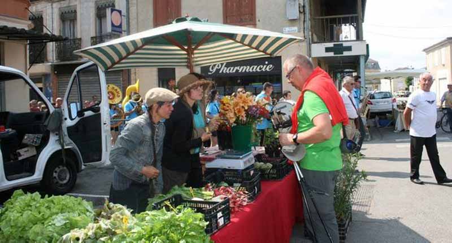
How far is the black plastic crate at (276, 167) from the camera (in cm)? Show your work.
Edge pixels: (256, 167), (292, 167)
True span: about 38.1 cm
Apparent span = 292 - 256 = 36 px
Focal length: about 420 px
Depth = focal length * true span / apparent span = 420 * 38.1 / 36 = 444.5 cm
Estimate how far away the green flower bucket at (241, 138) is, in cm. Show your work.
Edge pixels: (241, 124), (241, 152)
True span: about 30.0 cm
Apparent span = 152 - 124 = 28 px
Depth = focal length * true span / apparent span = 420 * 30.0 / 28 = 450.0 cm
